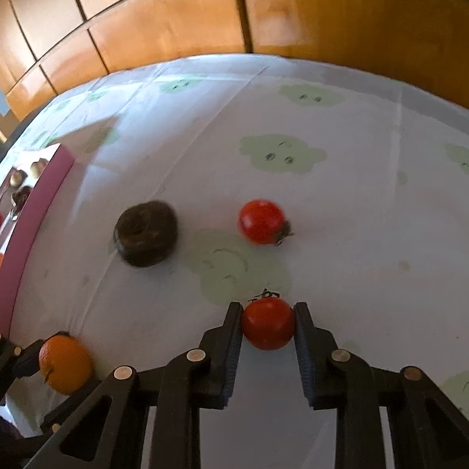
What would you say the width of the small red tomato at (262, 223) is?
1.0in
